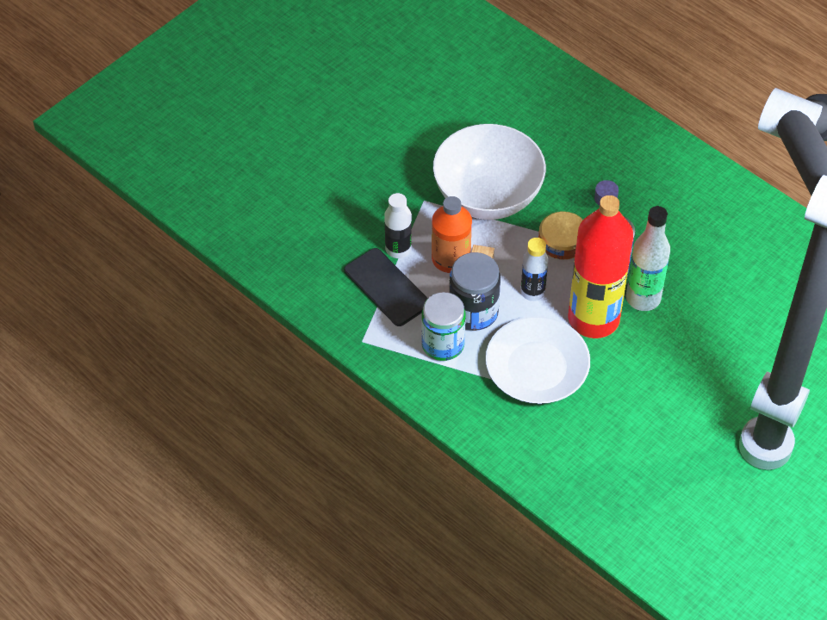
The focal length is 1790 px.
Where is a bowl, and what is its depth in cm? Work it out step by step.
Location: (489, 170)
Opposite edges: (446, 138), (532, 199)
Span in pixels = √((532 - 446)² + (199 - 138)²) = 105 px
Physical span ≈ 18.7 cm
Depth = focal length × physical span / span in pixels = 1790 × 18.7 / 105 = 318.8 cm
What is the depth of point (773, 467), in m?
2.85
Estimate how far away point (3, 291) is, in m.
3.88
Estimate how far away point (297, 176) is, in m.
3.21
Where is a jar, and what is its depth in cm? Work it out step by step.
Location: (443, 326)
Opposite edges: (443, 292), (443, 360)
Span in pixels = 360 - 292 = 68 px
Physical span ≈ 11.8 cm
Depth = focal length × physical span / span in pixels = 1790 × 11.8 / 68 = 310.6 cm
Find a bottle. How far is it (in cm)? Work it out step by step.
Location: (600, 270)
Opposite edges: (574, 262), (627, 270)
Span in pixels = √((627 - 574)² + (270 - 262)²) = 54 px
Physical span ≈ 8.5 cm
Depth = focal length × physical span / span in pixels = 1790 × 8.5 / 54 = 281.8 cm
